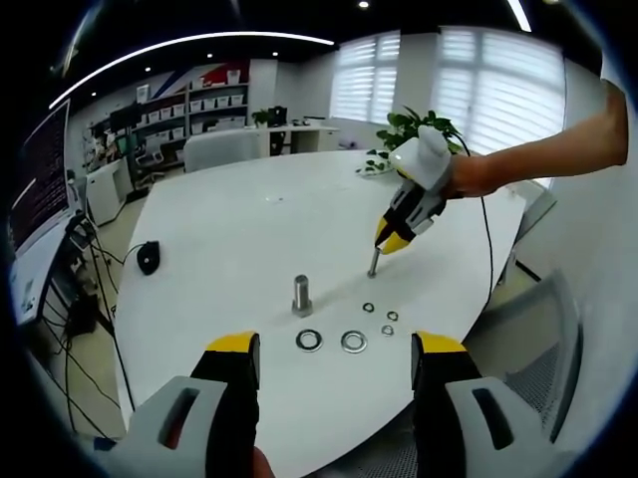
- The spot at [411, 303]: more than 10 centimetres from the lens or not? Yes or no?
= Yes
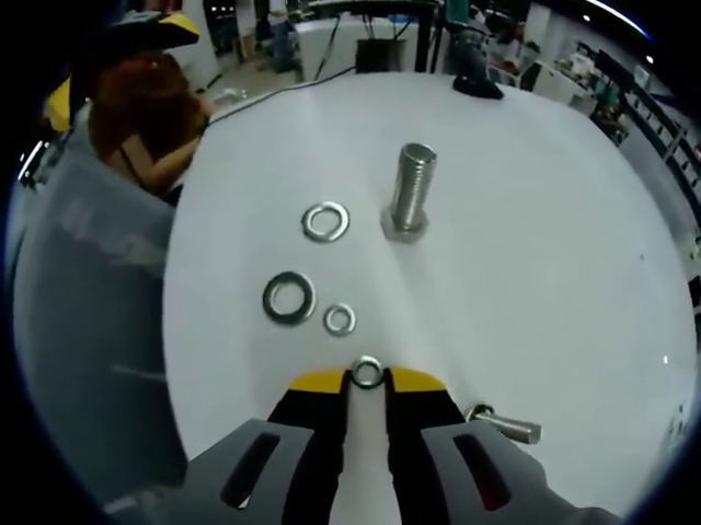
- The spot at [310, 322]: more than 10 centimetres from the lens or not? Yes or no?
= Yes
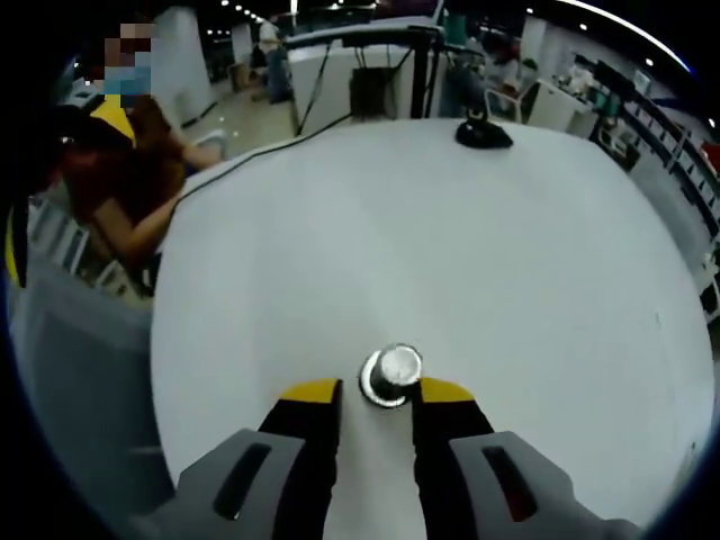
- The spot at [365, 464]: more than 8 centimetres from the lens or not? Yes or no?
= Yes
